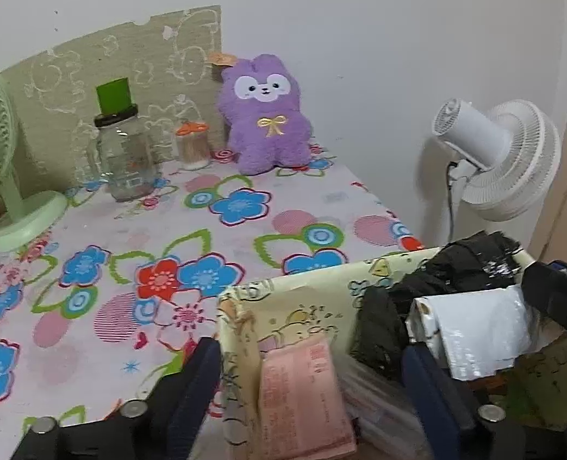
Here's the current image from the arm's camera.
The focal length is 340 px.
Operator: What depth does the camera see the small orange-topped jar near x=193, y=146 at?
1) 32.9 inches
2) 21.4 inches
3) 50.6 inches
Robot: 2
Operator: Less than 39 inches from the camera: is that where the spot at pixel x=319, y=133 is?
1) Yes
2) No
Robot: 1
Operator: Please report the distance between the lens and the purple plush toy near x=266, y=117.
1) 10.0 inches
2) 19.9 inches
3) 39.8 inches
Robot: 2
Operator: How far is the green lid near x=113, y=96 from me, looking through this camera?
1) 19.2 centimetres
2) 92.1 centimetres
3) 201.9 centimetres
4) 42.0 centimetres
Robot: 4
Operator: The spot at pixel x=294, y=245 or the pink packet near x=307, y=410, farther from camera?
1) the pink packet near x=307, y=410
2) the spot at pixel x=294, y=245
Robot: 2
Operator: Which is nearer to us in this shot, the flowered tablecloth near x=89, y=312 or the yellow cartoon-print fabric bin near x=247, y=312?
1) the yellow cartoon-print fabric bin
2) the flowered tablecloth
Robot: 1
